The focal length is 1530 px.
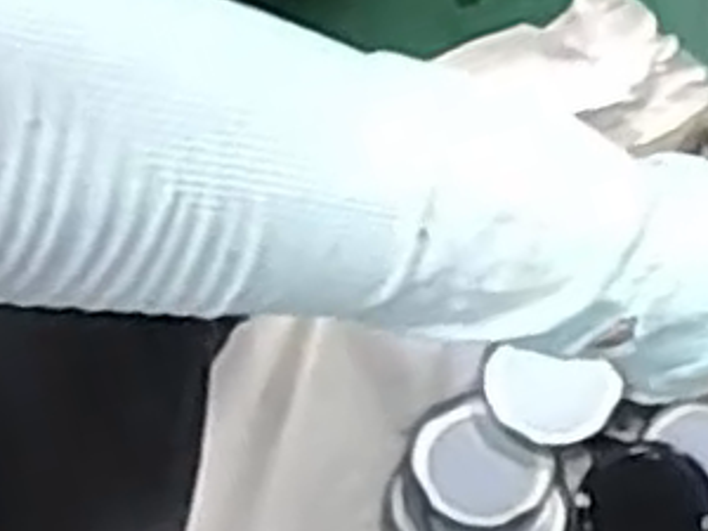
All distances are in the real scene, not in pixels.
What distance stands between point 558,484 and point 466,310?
373mm

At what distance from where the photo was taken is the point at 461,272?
30.9 centimetres

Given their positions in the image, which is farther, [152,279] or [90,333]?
[90,333]

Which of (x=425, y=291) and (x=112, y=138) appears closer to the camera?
(x=112, y=138)

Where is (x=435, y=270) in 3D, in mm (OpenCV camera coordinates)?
(16, 1, 307)

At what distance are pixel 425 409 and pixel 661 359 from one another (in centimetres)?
35.1

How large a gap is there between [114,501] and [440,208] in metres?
0.20

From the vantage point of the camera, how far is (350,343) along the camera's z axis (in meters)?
0.65

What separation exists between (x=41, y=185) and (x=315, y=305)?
6.2 centimetres

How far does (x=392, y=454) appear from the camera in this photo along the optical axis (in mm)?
676

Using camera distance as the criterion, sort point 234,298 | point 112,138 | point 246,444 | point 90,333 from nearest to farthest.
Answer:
point 112,138, point 234,298, point 90,333, point 246,444

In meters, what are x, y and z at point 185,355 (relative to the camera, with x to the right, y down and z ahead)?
(-0.049, 0.027, 0.460)

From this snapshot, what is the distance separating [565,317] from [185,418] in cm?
18.1

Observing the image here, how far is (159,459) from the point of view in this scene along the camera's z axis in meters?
0.46

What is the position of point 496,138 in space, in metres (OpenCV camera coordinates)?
(0.029, -0.026, 0.311)

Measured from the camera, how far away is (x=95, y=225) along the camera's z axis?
0.29m

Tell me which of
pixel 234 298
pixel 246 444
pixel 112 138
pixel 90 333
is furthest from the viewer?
pixel 246 444

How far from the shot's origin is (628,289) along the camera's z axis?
31.4 centimetres

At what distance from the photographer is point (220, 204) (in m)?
0.29

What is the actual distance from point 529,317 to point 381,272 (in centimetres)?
3.5

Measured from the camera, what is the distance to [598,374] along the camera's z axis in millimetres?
672

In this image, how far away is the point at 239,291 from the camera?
12.13 inches

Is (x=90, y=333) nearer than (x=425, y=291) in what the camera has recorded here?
No
